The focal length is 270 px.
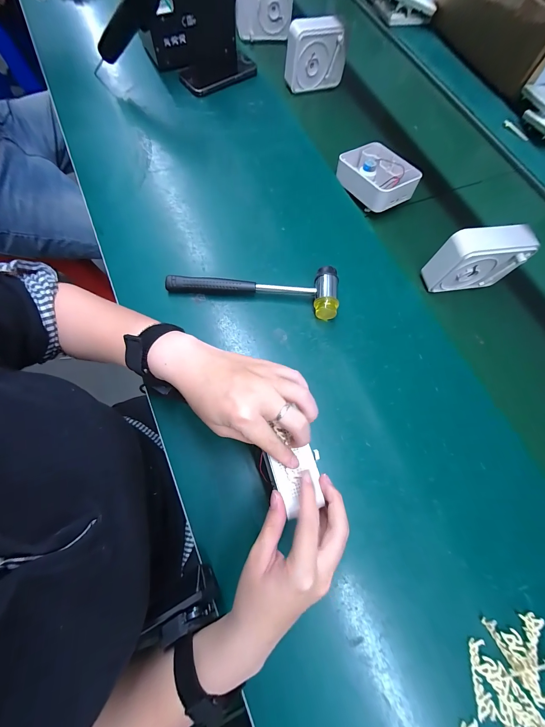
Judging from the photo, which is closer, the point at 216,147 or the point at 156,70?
the point at 216,147

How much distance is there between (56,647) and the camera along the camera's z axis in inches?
5.95

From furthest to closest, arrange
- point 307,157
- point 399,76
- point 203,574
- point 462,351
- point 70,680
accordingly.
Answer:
point 399,76 → point 307,157 → point 462,351 → point 203,574 → point 70,680

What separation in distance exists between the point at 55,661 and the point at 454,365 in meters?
0.498

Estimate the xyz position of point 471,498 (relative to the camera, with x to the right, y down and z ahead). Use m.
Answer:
(0.251, 0.171, 0.344)

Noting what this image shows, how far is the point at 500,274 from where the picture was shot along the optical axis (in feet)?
1.433

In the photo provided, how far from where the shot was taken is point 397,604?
308mm

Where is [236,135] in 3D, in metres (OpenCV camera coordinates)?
(-0.071, -0.446, 0.546)

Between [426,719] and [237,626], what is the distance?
0.243m

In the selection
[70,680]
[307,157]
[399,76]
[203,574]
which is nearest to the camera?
[70,680]

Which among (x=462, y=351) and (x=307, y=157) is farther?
(x=307, y=157)

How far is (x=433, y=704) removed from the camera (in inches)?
10.88

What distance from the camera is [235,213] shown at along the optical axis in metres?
0.492

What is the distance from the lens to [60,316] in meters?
0.286

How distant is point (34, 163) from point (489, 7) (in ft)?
3.897

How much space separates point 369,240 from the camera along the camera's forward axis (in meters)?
0.499

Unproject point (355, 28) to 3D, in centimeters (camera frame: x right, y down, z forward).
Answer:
(26.0, -104.5, 87.6)

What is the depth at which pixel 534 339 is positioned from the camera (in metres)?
0.459

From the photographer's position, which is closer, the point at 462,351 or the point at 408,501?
the point at 408,501

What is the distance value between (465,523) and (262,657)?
279 mm

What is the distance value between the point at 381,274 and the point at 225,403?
1.261ft

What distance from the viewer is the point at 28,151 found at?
28.24 inches

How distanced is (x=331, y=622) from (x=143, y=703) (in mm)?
187
